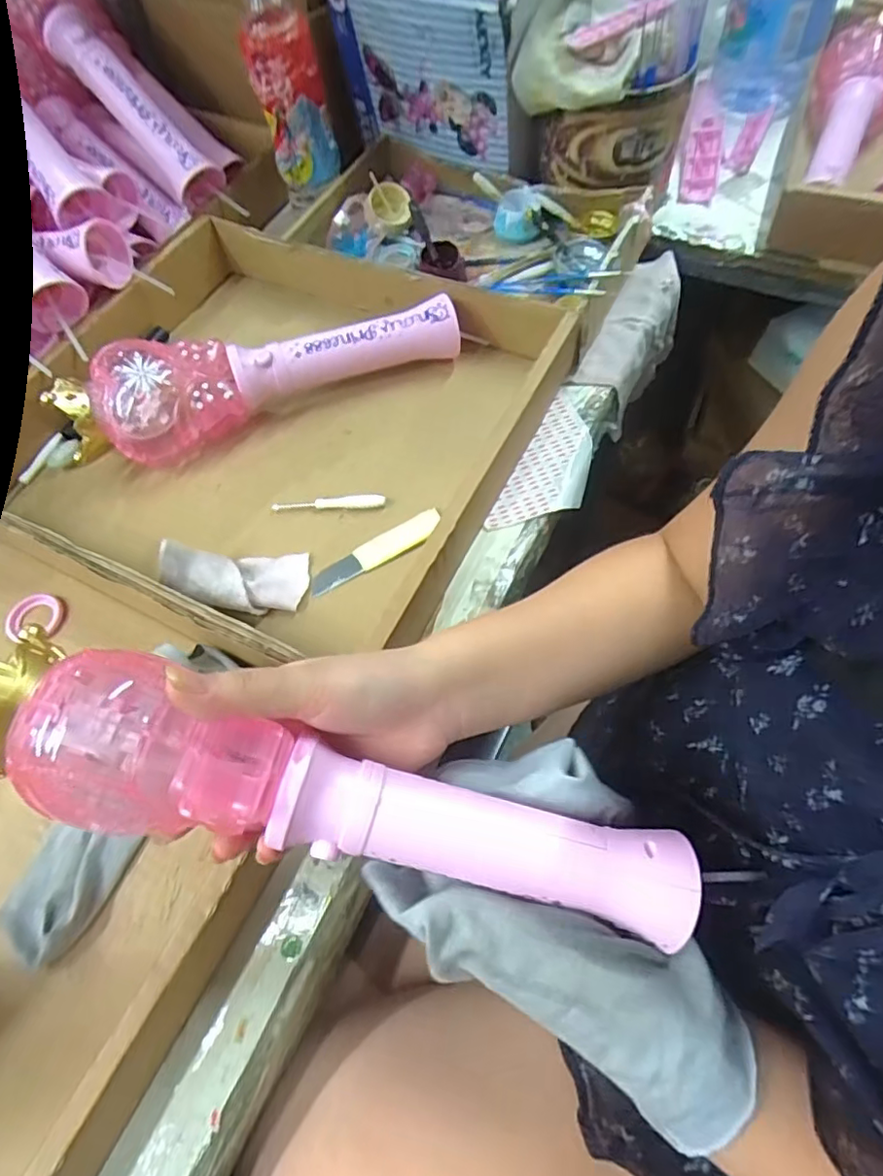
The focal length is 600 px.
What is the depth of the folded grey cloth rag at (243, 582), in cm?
41.0
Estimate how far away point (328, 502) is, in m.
0.44
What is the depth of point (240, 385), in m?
0.44
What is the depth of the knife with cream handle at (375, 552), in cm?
42.4
